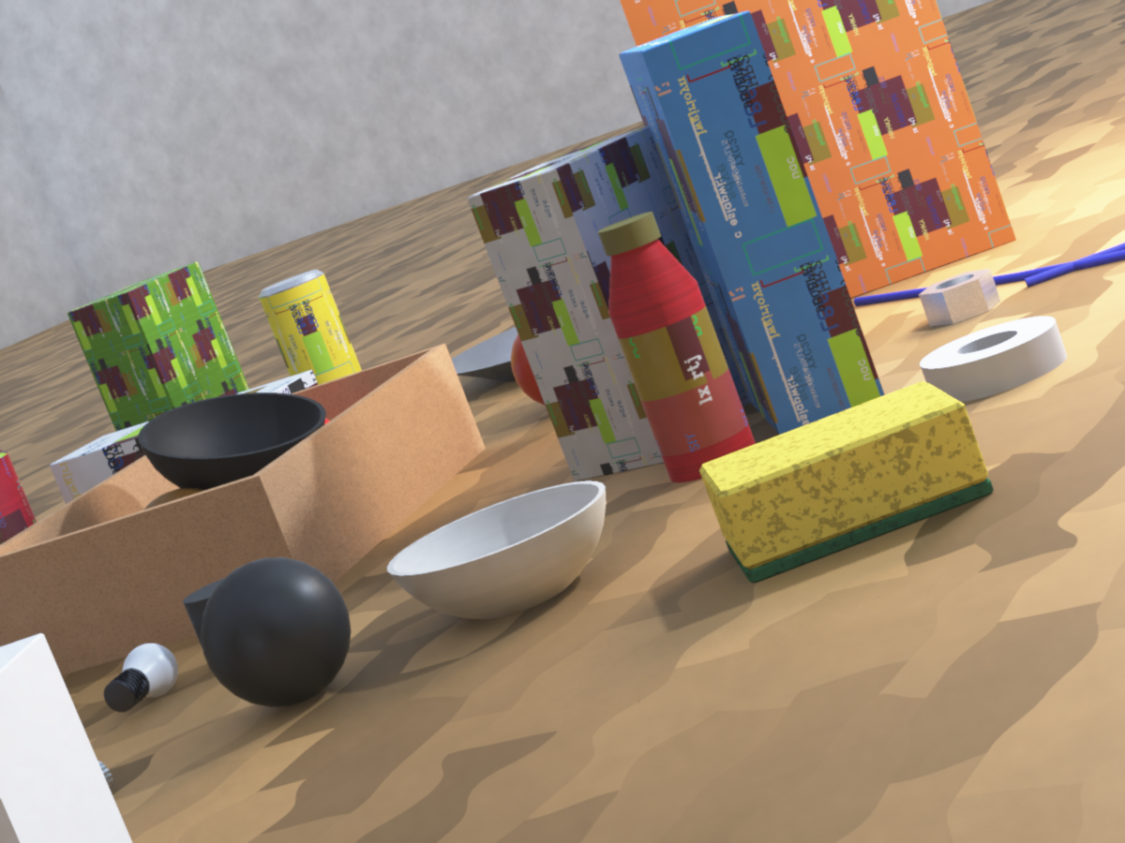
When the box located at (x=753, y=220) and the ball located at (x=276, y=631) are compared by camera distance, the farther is the box.
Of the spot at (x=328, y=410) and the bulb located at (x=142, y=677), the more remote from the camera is the spot at (x=328, y=410).
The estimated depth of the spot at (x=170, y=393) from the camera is 176 cm.
